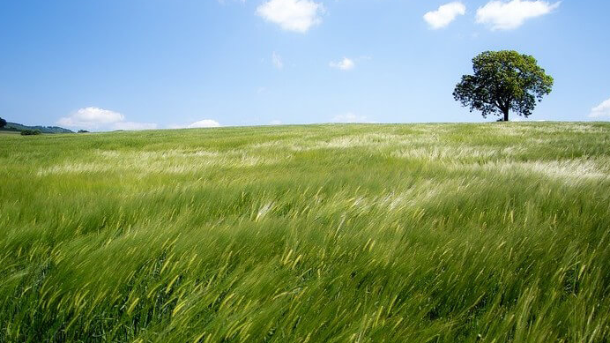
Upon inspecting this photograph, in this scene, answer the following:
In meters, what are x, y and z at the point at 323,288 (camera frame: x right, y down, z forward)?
(0.06, 0.37, 0.96)

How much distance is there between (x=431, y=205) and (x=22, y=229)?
6.51 feet

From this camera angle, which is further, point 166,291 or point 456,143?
point 456,143

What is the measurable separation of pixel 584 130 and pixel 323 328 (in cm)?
1823

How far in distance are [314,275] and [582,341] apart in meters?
0.72

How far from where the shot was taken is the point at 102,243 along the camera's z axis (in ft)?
4.13

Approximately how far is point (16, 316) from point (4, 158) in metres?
9.24

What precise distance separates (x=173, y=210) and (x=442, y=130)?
15.6 metres

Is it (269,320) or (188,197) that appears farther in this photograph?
(188,197)

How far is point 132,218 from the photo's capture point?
5.67 feet

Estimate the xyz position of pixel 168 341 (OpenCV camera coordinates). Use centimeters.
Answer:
(-32, 41, 73)

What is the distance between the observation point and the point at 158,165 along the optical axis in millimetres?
4486

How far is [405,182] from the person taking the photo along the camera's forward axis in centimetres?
259

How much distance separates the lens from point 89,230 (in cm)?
159

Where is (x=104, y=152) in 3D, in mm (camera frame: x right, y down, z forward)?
(-5155, -473, 8026)

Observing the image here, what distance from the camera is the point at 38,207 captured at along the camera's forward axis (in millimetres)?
1775

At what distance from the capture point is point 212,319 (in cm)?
81

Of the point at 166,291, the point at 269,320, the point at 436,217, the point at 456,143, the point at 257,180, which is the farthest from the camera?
the point at 456,143

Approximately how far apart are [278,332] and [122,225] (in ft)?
4.20

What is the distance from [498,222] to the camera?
1601 mm

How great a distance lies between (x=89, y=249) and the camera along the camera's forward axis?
117cm

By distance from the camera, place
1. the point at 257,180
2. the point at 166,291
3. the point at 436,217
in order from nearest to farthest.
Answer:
the point at 166,291 < the point at 436,217 < the point at 257,180
